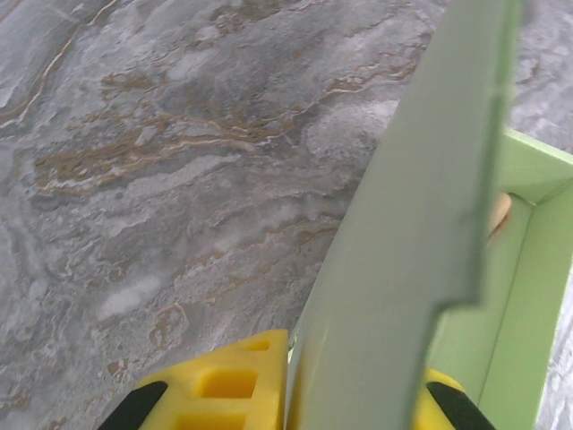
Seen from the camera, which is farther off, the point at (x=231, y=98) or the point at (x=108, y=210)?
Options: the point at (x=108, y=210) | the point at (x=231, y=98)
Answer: the point at (x=231, y=98)
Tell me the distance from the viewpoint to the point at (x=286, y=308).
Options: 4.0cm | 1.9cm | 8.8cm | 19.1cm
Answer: 19.1cm
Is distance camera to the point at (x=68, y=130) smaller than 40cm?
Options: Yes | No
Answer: Yes
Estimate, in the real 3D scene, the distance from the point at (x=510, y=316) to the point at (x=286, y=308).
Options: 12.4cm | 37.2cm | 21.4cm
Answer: 12.4cm
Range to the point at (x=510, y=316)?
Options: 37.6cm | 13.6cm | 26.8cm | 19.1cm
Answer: 19.1cm
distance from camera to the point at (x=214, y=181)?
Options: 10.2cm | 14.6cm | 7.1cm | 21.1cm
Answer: 21.1cm
